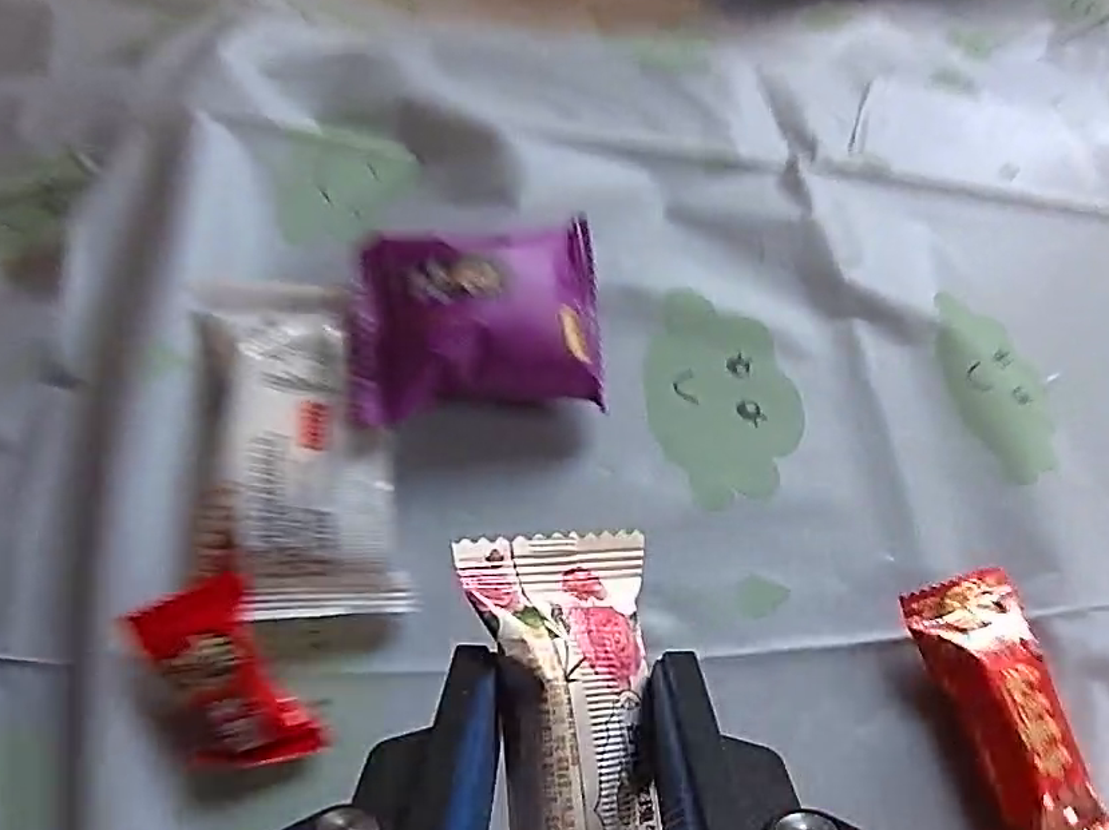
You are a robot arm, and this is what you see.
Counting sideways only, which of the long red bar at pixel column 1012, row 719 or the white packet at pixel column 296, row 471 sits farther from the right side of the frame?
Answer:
the white packet
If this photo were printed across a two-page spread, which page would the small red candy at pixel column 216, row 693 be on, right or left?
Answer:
left
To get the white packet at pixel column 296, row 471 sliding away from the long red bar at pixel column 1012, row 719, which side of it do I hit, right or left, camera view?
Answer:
right
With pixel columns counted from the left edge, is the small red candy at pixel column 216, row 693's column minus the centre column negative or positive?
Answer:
negative
